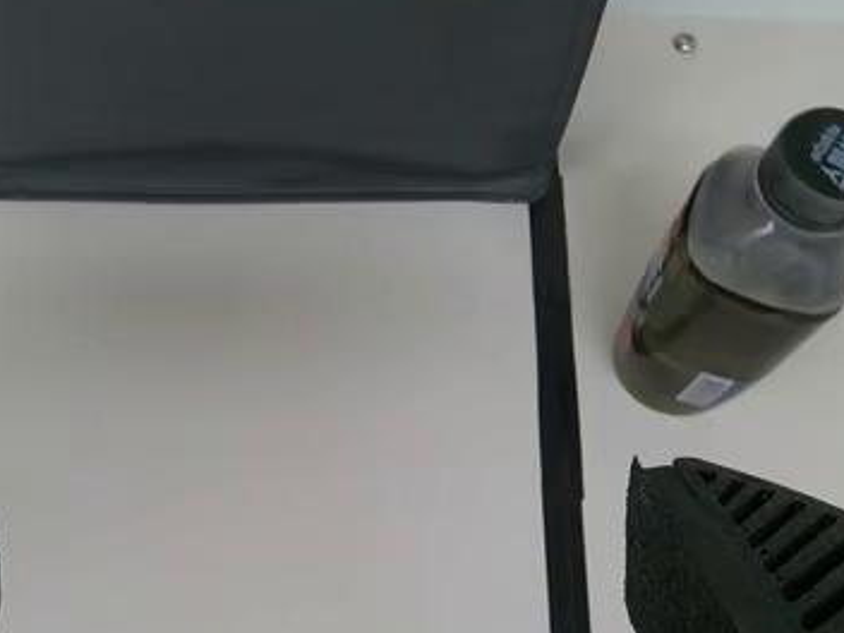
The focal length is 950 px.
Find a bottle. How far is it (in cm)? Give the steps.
Position in the image: (756, 267)
Opposite edges: (678, 218), (841, 310)
Size in pixels = sqrt((841 - 678)^2 + (310 - 218)^2) = 187 px
Physical size ≈ 6.8 cm
Distance from the camera = focal length * physical size / size in pixels = 950 * 6.8 / 187 = 34.5 cm
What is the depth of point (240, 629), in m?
0.409
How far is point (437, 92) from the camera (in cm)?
41.4
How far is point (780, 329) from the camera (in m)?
0.354
